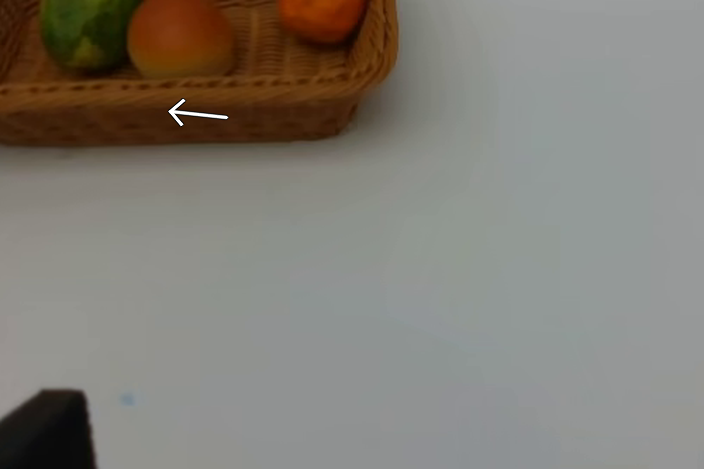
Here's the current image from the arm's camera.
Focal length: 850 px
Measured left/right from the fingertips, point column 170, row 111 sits 0.13 metres left.
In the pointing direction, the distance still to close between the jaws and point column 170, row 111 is 0.39 metres.
